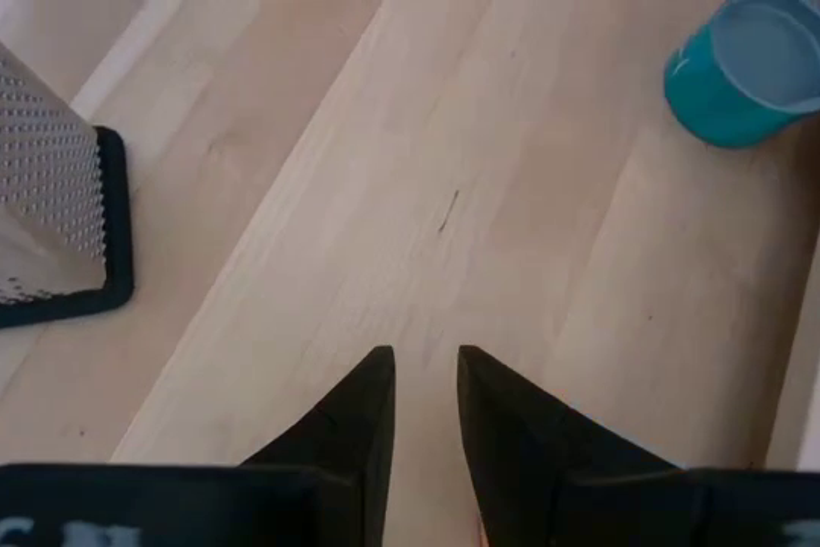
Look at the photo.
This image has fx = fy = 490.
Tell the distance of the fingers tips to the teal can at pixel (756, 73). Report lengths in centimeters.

22.3 cm

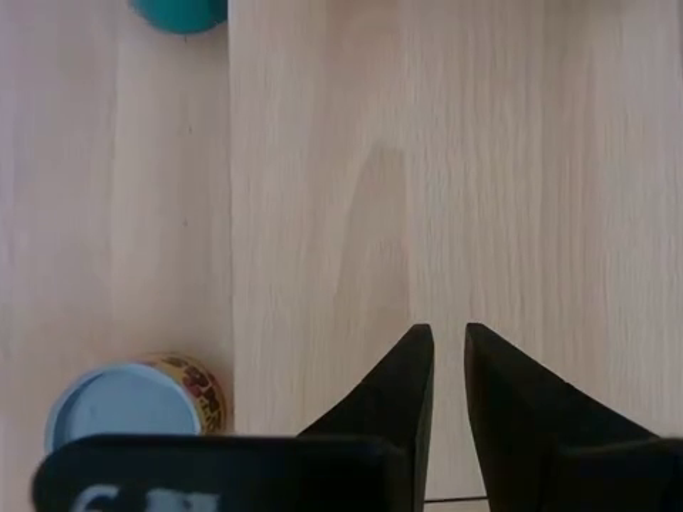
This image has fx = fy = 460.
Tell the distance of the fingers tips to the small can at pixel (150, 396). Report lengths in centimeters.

15.4 cm

